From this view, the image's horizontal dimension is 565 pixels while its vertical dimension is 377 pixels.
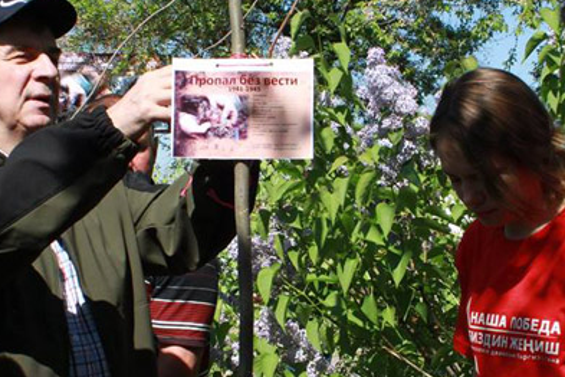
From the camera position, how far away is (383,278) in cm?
270

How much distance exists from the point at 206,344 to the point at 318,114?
78cm

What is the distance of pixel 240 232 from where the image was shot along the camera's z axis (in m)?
2.14

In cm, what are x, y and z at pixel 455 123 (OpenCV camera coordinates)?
(39, -15, 218)

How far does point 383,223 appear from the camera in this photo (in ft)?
8.24

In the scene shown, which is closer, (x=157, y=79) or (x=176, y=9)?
(x=157, y=79)

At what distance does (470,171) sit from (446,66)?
0.74 m

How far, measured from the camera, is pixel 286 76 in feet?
6.54

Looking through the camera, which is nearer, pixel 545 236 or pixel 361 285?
pixel 545 236

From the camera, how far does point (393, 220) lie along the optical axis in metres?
2.63

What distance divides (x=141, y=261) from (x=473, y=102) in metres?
0.91

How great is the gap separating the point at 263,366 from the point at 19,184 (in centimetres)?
102

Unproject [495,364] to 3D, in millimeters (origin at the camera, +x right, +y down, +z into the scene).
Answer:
(459, 380, 2053)

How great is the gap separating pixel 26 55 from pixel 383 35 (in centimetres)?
1503

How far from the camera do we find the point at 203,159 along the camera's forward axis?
208 cm

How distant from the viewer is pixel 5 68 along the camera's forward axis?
2309 mm

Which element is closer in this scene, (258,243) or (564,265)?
(564,265)

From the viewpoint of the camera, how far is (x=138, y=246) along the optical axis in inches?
94.7

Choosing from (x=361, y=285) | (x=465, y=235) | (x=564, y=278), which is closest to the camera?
(x=564, y=278)

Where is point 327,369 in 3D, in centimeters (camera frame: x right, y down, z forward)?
(14, 55, 292)

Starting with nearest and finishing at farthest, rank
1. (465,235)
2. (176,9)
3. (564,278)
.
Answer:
(564,278)
(465,235)
(176,9)

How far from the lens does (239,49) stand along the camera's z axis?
2.21 m

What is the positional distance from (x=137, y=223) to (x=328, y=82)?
0.66 m
